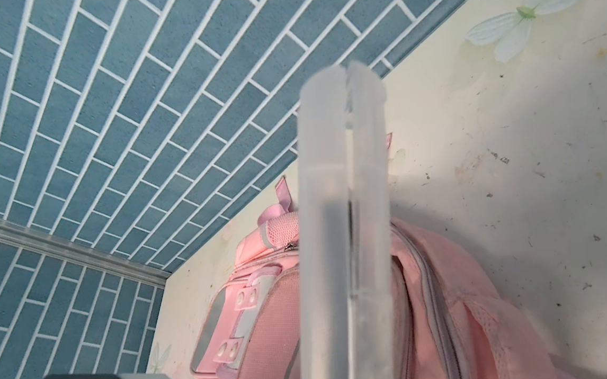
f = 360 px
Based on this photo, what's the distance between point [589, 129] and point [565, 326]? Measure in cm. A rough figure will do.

about 14cm

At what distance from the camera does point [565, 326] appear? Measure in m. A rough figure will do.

about 0.22m

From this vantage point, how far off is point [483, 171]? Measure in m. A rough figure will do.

about 0.32m

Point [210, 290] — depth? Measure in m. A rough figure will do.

about 0.70m

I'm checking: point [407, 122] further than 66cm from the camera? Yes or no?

no

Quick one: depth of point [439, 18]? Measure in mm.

about 483mm

